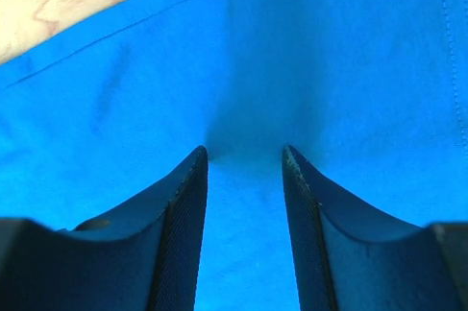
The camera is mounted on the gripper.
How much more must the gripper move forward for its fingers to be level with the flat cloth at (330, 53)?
0.8 inches
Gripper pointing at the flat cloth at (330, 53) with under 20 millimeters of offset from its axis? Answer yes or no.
No
